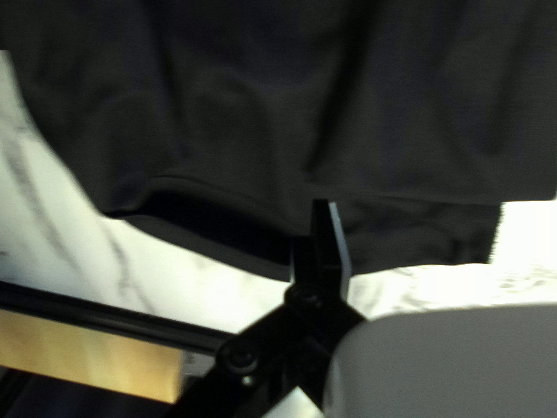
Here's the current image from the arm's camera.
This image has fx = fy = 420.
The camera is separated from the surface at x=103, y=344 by 0.43 m.
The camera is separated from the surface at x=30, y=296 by 0.38 m.
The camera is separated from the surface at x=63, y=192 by 0.31 m.
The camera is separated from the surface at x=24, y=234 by 0.34 m.
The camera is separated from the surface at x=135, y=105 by 0.23 m.
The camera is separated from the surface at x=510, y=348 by 0.07 m.
